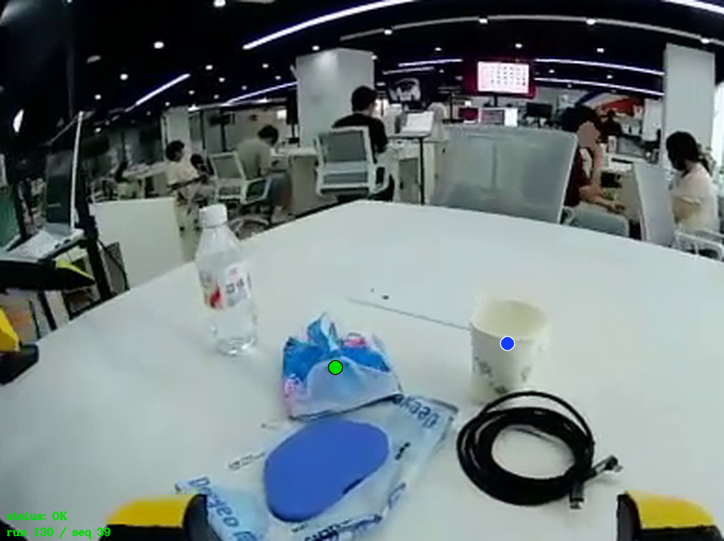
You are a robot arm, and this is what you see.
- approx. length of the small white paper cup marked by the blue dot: 90 millimeters
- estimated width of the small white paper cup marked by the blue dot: 59 millimeters
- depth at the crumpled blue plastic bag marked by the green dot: 337 millimeters
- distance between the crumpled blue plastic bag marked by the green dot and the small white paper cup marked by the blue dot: 149 millimeters
